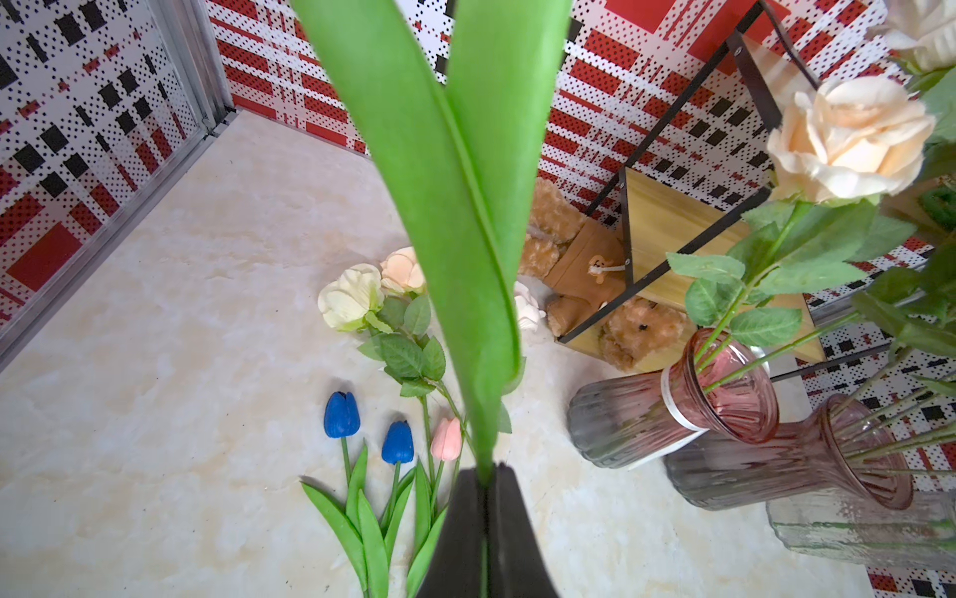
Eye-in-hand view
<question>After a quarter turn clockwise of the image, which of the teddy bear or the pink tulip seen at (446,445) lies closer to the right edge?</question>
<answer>the teddy bear</answer>
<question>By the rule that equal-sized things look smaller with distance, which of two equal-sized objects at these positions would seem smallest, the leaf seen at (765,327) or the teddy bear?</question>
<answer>the teddy bear</answer>
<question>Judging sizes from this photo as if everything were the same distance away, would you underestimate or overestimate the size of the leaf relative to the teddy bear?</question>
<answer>overestimate</answer>
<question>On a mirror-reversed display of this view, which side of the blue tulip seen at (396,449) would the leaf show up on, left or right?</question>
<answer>left</answer>
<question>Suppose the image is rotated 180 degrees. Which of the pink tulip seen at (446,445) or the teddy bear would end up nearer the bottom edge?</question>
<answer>the teddy bear</answer>
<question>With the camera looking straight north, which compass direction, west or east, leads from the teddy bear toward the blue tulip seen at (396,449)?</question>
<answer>west</answer>
